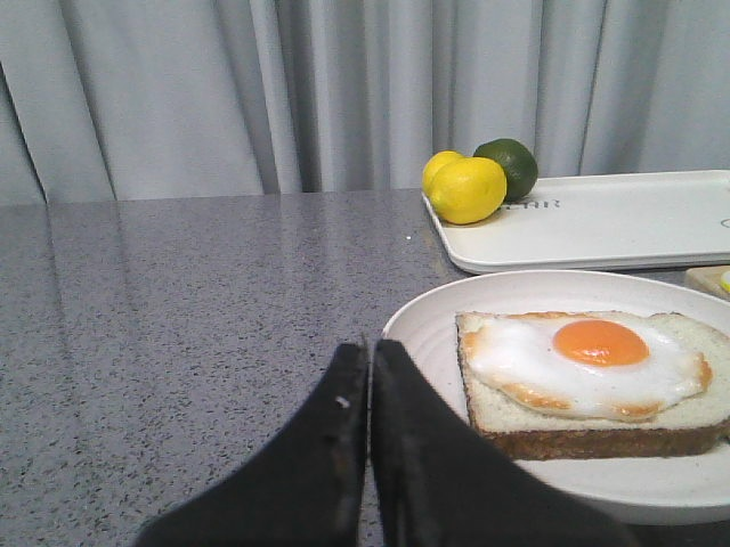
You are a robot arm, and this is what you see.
Operator: Between the sandwich near (589, 375) and the spot at pixel (106, 468), what's the distance, in cm? Digits only.
Robot: 21.4
Operator: How far does the camera sit from the spot at pixel (413, 410), in cm? Digits only.
Robot: 8.7
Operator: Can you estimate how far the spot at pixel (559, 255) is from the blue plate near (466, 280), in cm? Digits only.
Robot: can't see any blue plate
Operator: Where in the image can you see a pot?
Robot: no pot in view
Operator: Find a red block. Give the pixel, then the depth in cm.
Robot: not in view
Operator: What's the straight distance from the spot at pixel (21, 100) over to the spot at pixel (613, 213), in cm? Digits only.
Robot: 66.8
